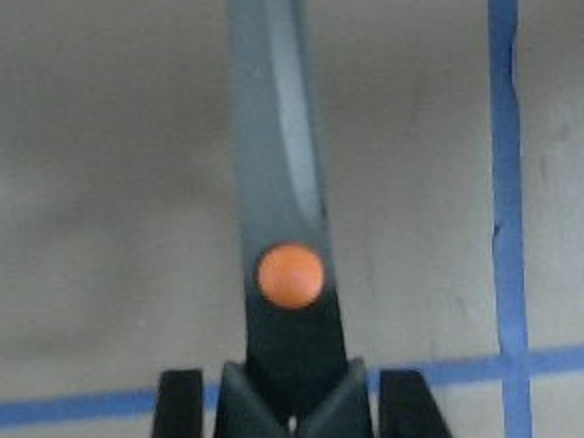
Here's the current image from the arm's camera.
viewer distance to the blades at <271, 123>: 145 millimetres
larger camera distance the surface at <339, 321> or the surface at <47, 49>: the surface at <47, 49>
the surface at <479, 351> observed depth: 340 millimetres
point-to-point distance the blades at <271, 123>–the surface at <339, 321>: 33 millimetres
